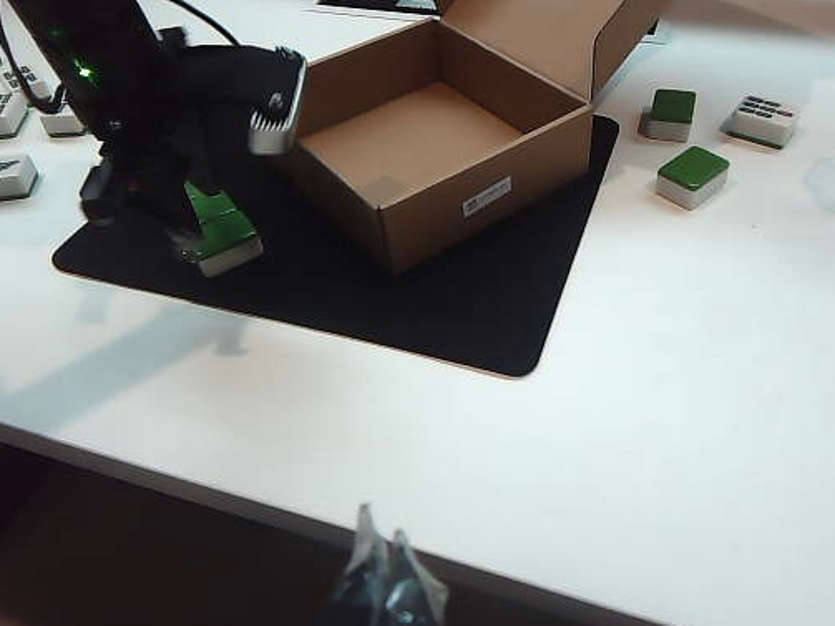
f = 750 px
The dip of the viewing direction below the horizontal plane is 46°.
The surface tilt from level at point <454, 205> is 87°.
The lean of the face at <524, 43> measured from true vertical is 54°.
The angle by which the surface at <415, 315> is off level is 0°.
